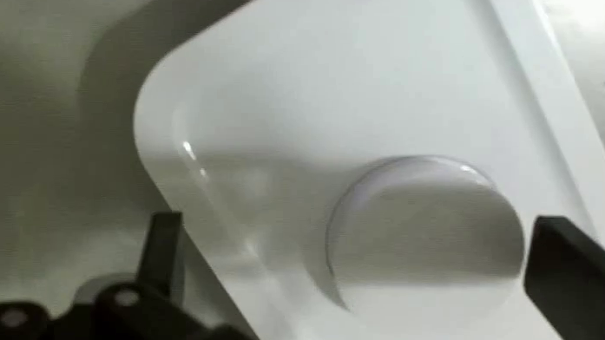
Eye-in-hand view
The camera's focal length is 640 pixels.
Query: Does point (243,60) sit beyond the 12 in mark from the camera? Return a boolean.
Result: false
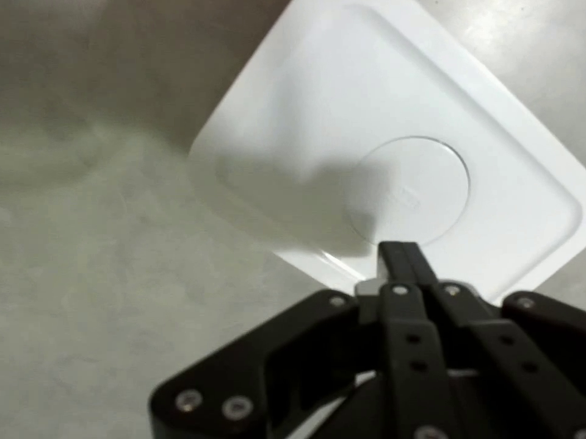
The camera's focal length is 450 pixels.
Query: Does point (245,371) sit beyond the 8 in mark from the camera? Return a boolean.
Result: false
